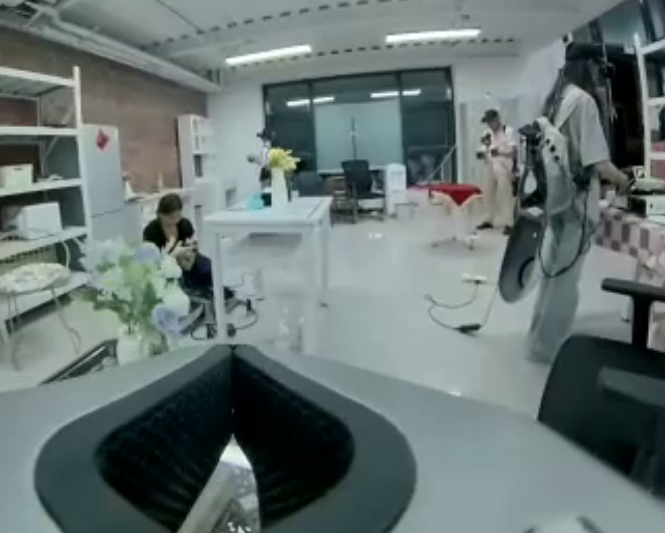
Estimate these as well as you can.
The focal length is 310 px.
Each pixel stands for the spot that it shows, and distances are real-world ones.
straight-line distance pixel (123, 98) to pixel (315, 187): 11 feet
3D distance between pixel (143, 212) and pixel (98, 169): 3 feet
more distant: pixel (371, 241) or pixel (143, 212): pixel (371, 241)
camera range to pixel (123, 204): 8 feet
